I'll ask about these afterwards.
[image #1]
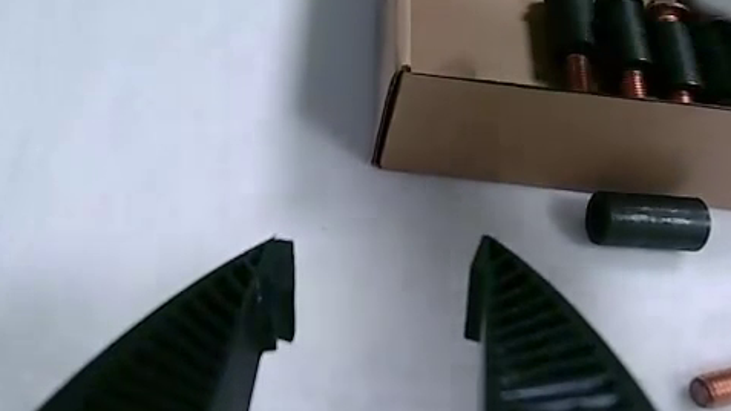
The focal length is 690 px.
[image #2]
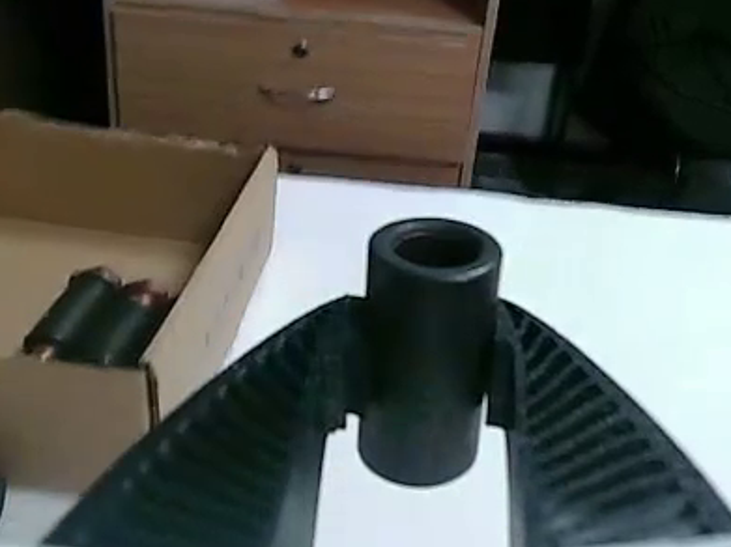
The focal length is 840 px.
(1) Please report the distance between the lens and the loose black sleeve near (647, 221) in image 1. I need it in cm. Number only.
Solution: 22.7
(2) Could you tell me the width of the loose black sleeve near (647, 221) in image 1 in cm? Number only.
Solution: 1.8
